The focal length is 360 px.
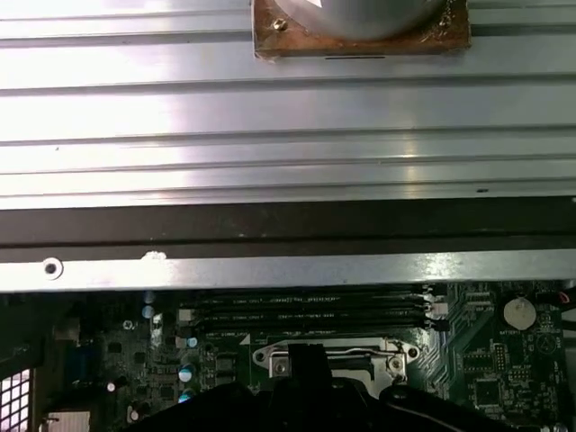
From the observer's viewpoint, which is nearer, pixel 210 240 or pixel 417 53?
pixel 210 240

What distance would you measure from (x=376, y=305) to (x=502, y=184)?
13.7 cm

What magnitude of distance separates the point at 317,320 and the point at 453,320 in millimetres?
85

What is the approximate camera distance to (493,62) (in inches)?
10.31

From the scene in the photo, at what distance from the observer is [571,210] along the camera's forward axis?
3.07 inches

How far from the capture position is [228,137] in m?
0.259

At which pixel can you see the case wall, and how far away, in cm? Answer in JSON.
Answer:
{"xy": [270, 270], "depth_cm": 7.8}

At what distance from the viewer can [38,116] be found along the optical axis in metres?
0.257

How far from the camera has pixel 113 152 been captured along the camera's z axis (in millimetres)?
258

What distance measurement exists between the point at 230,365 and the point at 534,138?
0.873ft

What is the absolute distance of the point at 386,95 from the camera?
0.261 m

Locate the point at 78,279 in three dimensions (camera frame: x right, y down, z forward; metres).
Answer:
(-0.045, 0.013, 0.078)

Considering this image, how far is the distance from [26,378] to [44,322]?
3.5 centimetres

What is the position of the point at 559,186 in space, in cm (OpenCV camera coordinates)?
(20.4, -2.5, 26.3)

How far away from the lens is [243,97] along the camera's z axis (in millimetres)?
260

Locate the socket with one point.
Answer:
(328, 355)

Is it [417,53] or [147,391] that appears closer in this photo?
[147,391]

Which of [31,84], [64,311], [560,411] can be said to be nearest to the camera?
[64,311]

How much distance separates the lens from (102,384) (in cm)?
21.7
